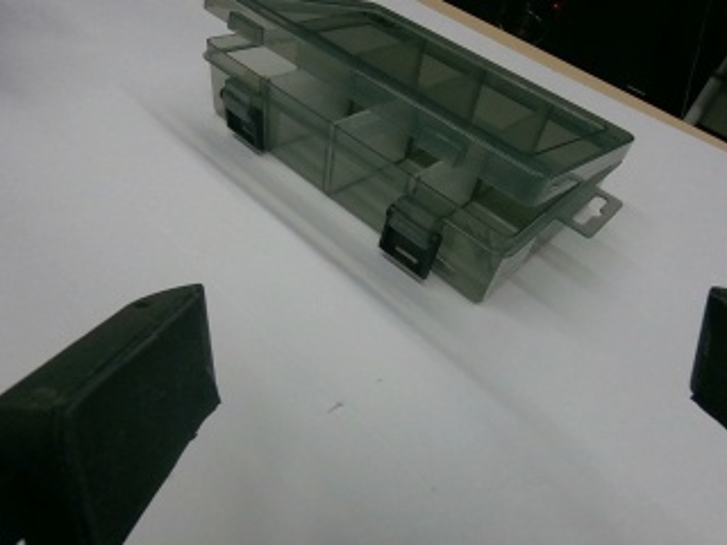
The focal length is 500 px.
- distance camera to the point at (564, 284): 23 cm
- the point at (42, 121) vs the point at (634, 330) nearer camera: the point at (634, 330)
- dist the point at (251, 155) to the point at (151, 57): 13 cm
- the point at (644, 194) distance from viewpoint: 30 cm
